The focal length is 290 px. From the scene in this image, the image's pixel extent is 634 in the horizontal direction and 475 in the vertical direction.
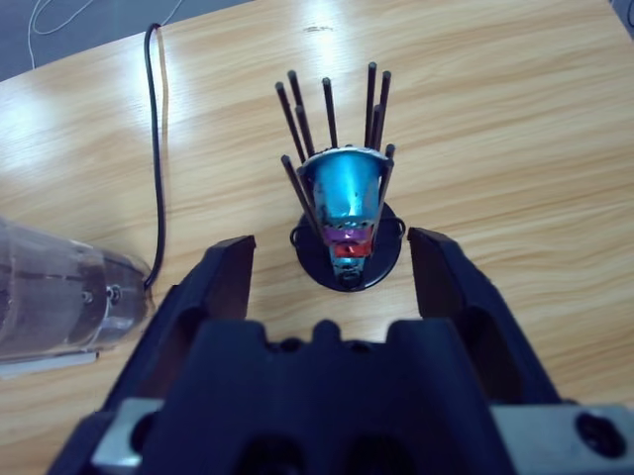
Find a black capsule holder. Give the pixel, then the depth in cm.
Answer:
(385,249), 29.8 cm

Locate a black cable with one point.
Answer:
[157,148]

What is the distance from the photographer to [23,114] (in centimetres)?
39.0

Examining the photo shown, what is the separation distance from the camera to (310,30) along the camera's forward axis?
0.38 m

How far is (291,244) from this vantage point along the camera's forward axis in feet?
1.04

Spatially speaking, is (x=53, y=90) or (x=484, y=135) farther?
(x=53, y=90)

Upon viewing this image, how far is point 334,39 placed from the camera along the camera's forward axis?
0.37 meters

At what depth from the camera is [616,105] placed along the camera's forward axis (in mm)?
321

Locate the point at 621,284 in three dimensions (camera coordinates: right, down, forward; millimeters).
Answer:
(290, 33, 280)

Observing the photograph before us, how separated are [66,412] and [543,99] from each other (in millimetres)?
620

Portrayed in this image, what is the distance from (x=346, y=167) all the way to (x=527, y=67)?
0.37 meters

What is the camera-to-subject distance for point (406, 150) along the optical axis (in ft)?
1.08

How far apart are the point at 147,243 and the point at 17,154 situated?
0.24 meters

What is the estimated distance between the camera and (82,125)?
375 mm

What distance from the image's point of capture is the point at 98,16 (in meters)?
1.44

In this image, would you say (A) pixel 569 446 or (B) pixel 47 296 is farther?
(B) pixel 47 296

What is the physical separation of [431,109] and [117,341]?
41.6 cm

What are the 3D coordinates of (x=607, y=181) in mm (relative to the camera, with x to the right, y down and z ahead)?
(298, -74, 303)

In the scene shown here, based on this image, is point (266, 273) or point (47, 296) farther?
point (266, 273)
